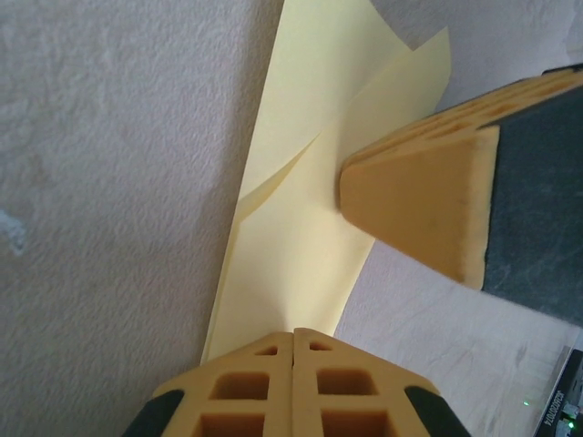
> What's the as-the-crow-flies distance from the point at (298, 259) to the point at (517, 405), in millimeters? Digits only.
284
> What's the as-the-crow-flies distance from the point at (254, 67) to the point at (316, 195), in millimeters? Digits only.
35
> What's the as-the-crow-flies distance from the point at (100, 294) to the point at (403, 345), in millimeters? Digits only.
115
